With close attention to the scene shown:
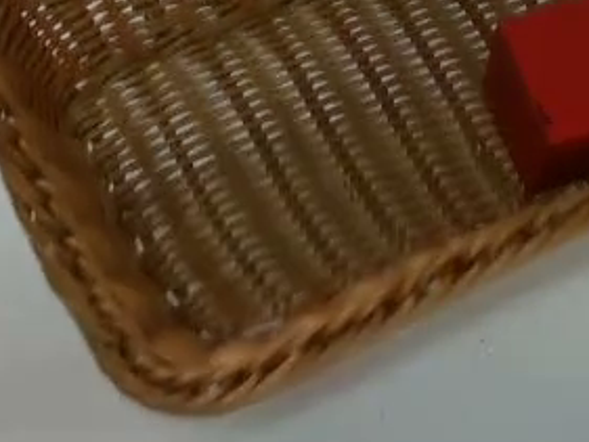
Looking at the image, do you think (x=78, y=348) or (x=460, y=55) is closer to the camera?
(x=78, y=348)

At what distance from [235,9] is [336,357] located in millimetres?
197

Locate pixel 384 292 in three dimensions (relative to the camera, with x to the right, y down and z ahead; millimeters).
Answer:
(30, 24, 428)

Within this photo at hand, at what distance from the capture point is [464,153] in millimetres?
542

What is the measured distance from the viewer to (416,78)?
559 mm

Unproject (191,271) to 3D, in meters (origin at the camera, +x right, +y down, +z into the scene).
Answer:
(-0.041, 0.020, 0.510)

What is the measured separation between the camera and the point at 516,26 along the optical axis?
511 millimetres

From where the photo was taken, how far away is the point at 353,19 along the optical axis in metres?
0.573

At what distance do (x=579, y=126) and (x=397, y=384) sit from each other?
0.404ft

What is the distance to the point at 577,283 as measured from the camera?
530 mm

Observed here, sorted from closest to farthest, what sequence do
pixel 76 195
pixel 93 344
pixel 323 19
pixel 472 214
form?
pixel 93 344 < pixel 76 195 < pixel 472 214 < pixel 323 19

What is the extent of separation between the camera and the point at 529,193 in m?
0.526

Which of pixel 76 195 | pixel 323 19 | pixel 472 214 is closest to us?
pixel 76 195

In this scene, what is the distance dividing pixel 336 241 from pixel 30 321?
0.126 m

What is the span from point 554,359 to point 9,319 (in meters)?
0.218

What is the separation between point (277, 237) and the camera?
518 mm

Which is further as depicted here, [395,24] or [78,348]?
[395,24]

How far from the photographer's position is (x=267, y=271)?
1.675ft

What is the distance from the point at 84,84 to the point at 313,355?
189mm

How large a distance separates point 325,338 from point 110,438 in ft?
0.363

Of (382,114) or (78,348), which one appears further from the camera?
(382,114)

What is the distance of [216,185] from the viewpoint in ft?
1.736

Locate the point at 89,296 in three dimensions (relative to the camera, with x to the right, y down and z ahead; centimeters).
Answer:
(-6.8, 2.5, 42.4)
